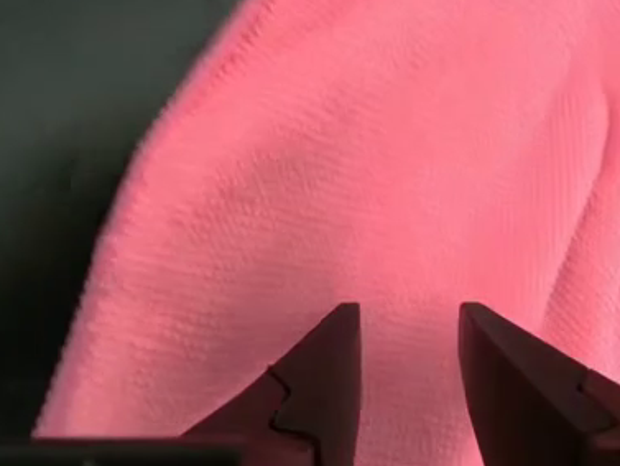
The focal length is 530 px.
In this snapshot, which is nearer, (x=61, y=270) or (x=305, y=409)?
(x=305, y=409)

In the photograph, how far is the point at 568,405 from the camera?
2.42 inches

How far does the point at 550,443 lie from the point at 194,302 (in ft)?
0.223

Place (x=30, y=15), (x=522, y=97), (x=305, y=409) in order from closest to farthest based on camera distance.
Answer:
(x=305, y=409) < (x=30, y=15) < (x=522, y=97)

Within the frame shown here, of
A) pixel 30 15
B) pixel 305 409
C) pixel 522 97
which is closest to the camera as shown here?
pixel 305 409

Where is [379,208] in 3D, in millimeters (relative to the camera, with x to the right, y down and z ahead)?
(16, -5, 117)

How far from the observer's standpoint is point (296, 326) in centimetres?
11.2

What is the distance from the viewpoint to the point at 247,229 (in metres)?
0.108

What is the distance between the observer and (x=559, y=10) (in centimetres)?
13.7

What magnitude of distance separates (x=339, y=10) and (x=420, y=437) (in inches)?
3.82

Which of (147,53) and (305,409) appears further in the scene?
(147,53)

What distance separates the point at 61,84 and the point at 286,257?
0.172 feet

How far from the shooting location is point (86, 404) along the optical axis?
10.0 cm

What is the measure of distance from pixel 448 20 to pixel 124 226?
0.087m

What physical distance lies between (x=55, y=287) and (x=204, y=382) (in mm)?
33

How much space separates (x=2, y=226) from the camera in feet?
0.327

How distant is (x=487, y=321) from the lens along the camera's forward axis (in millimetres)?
91

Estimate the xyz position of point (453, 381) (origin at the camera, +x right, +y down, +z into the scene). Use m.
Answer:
(0.034, 0.035, 0.122)

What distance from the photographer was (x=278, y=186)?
0.110 metres

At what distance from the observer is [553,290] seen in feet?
0.435

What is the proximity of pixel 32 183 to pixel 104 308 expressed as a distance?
0.085ft

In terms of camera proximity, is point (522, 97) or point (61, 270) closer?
point (61, 270)

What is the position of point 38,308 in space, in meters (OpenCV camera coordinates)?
(-0.049, 0.014, 0.102)
